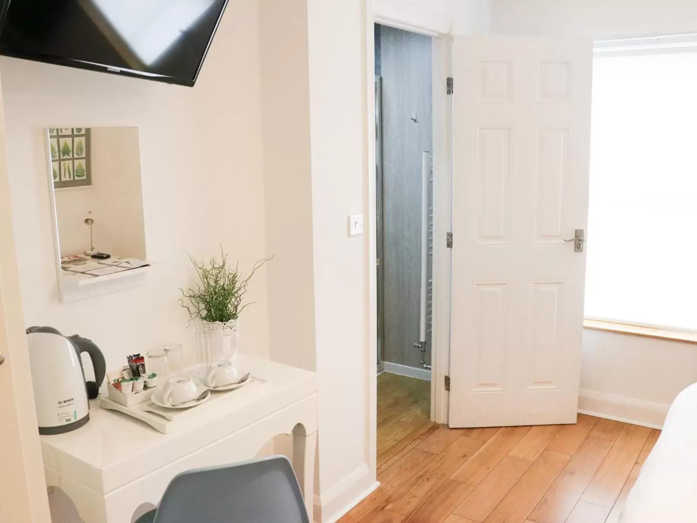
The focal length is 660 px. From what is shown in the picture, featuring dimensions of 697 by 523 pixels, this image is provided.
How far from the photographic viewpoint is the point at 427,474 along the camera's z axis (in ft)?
10.2

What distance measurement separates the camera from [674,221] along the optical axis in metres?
3.53

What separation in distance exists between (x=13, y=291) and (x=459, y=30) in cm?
273

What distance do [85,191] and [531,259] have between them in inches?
90.9

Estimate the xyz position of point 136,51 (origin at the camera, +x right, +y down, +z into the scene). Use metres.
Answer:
(-0.60, -0.60, 1.89)

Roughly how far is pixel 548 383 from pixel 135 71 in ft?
8.83

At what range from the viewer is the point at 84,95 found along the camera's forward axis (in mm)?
1967

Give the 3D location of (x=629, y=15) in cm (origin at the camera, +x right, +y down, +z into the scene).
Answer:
(147, -129, 345)

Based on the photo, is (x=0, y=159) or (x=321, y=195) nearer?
(x=0, y=159)

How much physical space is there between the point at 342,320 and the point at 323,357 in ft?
0.60

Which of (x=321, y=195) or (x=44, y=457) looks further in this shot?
(x=321, y=195)

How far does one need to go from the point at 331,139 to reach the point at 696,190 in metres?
2.10

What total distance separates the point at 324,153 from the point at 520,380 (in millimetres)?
1798

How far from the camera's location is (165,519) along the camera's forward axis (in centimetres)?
147

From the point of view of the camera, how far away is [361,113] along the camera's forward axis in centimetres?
273

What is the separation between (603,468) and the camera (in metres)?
3.13

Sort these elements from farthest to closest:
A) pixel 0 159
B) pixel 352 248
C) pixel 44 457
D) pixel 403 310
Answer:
pixel 403 310, pixel 352 248, pixel 44 457, pixel 0 159

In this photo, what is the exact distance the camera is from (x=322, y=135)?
253cm

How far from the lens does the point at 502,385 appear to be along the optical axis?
359 cm

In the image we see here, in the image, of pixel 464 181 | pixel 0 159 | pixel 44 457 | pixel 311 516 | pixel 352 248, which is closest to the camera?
pixel 0 159

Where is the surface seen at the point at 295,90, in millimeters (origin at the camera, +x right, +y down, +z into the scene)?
(-199, -639, 2472)

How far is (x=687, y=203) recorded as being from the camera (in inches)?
138

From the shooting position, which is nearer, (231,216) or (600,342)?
(231,216)
